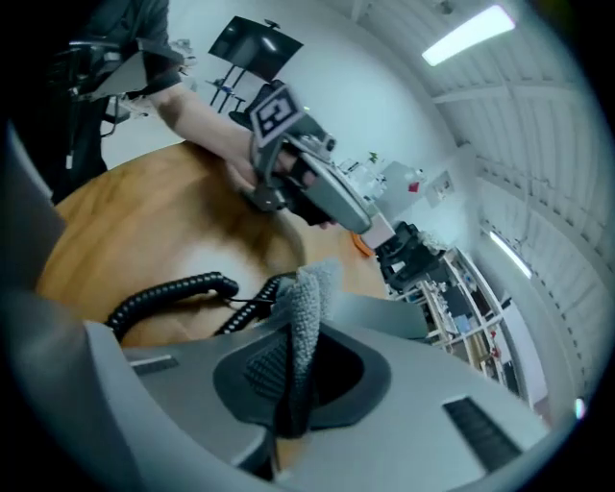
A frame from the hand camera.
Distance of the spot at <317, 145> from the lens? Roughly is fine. I'd estimate 16 centimeters.
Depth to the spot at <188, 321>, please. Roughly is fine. About 8 centimeters.
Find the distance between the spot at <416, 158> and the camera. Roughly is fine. The spot at <416, 158> sits about 175 centimeters away.
